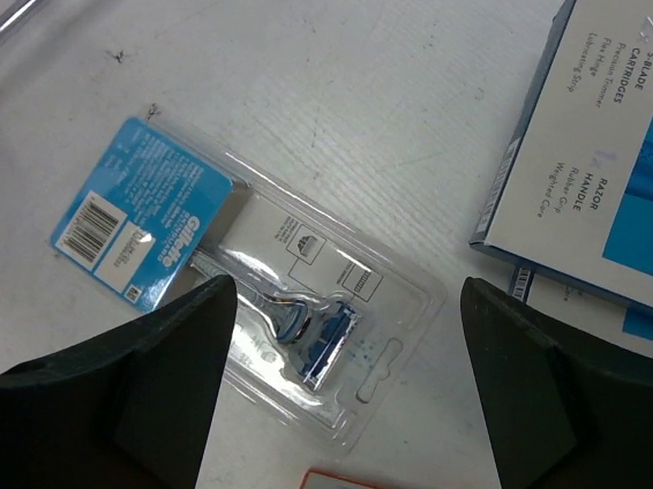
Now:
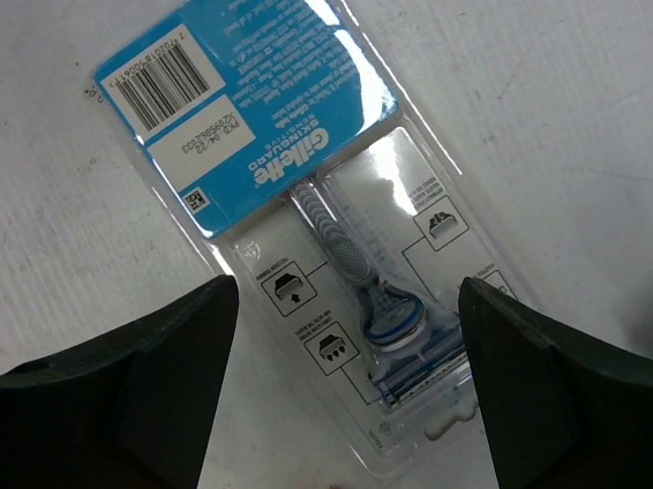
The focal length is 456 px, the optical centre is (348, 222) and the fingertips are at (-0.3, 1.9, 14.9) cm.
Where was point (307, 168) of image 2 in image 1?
[193, 245]
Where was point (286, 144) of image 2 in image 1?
[175, 235]
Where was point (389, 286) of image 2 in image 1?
[284, 301]
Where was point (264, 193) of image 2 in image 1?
[173, 271]
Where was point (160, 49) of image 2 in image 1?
[83, 210]
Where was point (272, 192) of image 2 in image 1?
[177, 268]
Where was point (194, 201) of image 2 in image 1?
[132, 294]
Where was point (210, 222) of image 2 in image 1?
[146, 304]
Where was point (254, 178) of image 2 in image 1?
[163, 264]
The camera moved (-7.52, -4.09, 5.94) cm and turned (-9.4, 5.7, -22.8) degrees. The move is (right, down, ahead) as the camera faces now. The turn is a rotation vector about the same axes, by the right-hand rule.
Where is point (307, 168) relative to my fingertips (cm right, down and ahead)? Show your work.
Match in image 1: (193, 245)
Lens distortion: small
Without the rotation = (193, 245) rotated by (9.4, -5.7, 22.8) degrees = (157, 96)
Disparity in x = 157 - 307 = -150 px
Pixels from centre = 157 - 348 = -191 px
Depth = (focal length · move right - pixels from centre · move ahead) / disparity = (456 · (-7.52) - (-191) · 5.94) / (-150) = (-3429.12 - (-1134.54)) / (-150) = -2294.58 / (-150) = 15.3 cm
Right of the camera = (x - centre x) · depth / focal length = (307 - 348) · 15.3 / 456 = -1.4 cm
Down from the camera = (y - centre y) · depth / focal length = (168 - 222) · 15.3 / 456 = -1.8 cm
Offset = (right, down, depth) - fingertips = (-1.4, -1.8, 15.3) - (-0.3, 1.9, 14.9) = (-1.1, -3.7, 0.4) cm
Would closing now pinch that exact spot? no
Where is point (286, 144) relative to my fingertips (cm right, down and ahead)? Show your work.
Match in image 1: (175, 235)
Lens distortion: small
Without the rotation = (175, 235) rotated by (9.4, -5.7, 22.8) degrees = (142, 78)
Disparity in x = 142 - 286 = -144 px
Pixels from centre = 142 - 348 = -206 px
Depth = (focal length · move right - pixels from centre · move ahead) / disparity = (456 · (-7.52) - (-206) · 5.94) / (-144) = (-3429.12 - (-1223.64)) / (-144) = -2205.48 / (-144) = 15.3 cm
Right of the camera = (x - centre x) · depth / focal length = (286 - 348) · 15.3 / 456 = -2.1 cm
Down from the camera = (y - centre y) · depth / focal length = (144 - 222) · 15.3 / 456 = -2.6 cm
Offset = (right, down, depth) - fingertips = (-2.1, -2.6, 15.3) - (-0.3, 1.9, 14.9) = (-1.8, -4.5, 0.4) cm
Would closing now pinch that exact spot? no
